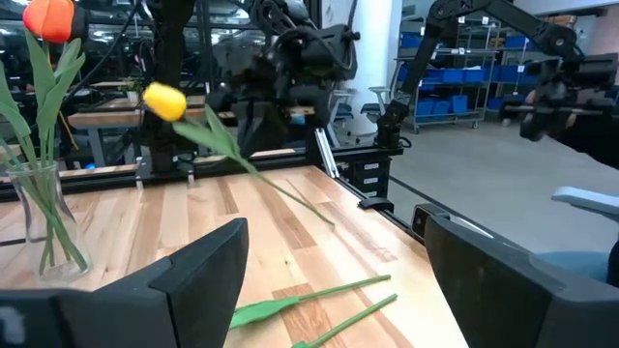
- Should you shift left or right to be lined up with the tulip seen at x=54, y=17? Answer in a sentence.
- The answer is left.
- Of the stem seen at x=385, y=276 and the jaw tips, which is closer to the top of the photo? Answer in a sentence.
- The jaw tips are nearer the top of the photo than the stem seen at x=385, y=276.
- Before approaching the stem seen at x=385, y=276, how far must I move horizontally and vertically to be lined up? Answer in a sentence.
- Shift 3.3 inches to the right and 8.0 inches down.
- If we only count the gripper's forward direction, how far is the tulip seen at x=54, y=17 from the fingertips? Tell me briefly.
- About 9.2 inches.
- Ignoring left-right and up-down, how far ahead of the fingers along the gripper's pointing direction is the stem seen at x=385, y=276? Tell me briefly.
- 9.4 inches more.
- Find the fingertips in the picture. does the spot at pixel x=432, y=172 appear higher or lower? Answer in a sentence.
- The spot at pixel x=432, y=172 is higher in the picture.
